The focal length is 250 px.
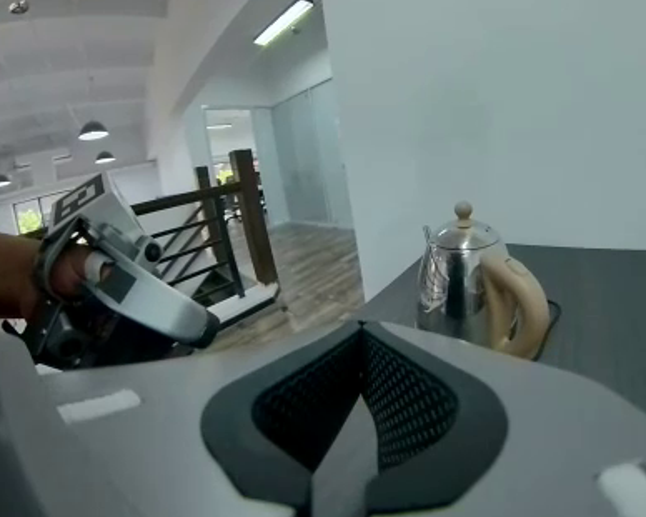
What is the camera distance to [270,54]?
3.674 metres

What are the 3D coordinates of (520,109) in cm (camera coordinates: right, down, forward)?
(51.5, -37.5, 45.8)

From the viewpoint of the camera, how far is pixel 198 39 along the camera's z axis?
5.530ft

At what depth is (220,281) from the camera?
9.173ft

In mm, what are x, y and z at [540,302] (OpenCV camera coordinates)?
(213, 56, 202)

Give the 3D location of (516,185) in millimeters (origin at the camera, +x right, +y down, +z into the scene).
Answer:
(535, -181, 551)

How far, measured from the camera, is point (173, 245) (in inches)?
115.03

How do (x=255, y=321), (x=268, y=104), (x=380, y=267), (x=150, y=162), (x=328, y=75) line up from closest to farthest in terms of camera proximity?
(x=380, y=267) → (x=255, y=321) → (x=328, y=75) → (x=268, y=104) → (x=150, y=162)

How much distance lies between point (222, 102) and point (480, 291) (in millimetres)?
4698

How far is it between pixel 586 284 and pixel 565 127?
0.394 meters

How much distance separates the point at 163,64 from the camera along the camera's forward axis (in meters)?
2.828

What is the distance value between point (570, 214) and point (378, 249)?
0.714 meters

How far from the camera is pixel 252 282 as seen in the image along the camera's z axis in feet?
7.888

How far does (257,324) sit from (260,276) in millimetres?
466

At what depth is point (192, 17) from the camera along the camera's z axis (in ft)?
5.626

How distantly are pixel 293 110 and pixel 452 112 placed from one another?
3.947 m

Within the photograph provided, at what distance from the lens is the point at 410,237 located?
0.905m

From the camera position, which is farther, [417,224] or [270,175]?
[270,175]

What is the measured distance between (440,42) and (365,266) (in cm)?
93.6

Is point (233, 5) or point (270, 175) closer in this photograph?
point (233, 5)

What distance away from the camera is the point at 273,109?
4232 mm

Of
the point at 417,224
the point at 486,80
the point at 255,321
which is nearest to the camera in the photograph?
the point at 486,80

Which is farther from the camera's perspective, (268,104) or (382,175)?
(268,104)
